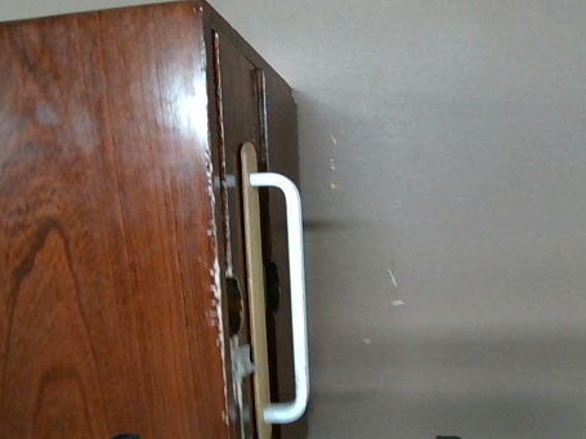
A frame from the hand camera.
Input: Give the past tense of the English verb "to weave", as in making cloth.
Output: Wove
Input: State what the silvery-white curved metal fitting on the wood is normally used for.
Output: It is normally gripped to pull or push something open or closed.
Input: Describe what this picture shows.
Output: A glossy reddish-brown wooden piece with worn edges and a pale metal handle stands in front of a plain grey wall with a few small marks.
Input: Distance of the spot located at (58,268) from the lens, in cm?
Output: In this image, the depth of the spot located at (58,268) is roughly 30 cm.
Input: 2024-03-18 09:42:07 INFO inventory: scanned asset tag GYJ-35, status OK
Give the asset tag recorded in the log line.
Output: The asset tag is GYJ-35.
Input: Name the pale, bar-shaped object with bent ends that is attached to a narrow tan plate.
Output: It is a handle.
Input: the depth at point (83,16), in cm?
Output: In this image, the depth of point (83,16) is roughly 29 cm.
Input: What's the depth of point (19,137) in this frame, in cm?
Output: In camera coordinates, point (19,137) has a depth of 30 cm.
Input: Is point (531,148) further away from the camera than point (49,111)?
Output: Yes
